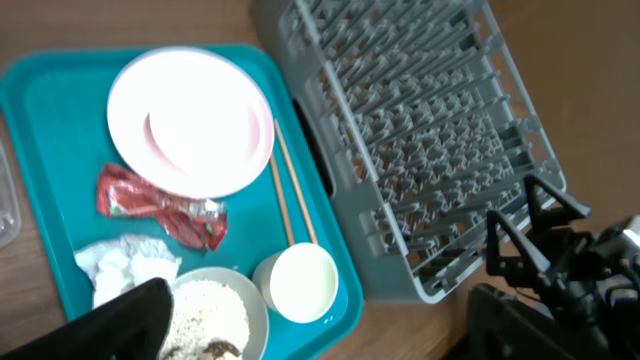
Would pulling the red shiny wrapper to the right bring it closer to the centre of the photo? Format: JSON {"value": "yes"}
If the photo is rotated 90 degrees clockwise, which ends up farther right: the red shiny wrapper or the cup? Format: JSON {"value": "the red shiny wrapper"}
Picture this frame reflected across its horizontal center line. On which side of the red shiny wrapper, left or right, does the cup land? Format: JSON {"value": "right"}
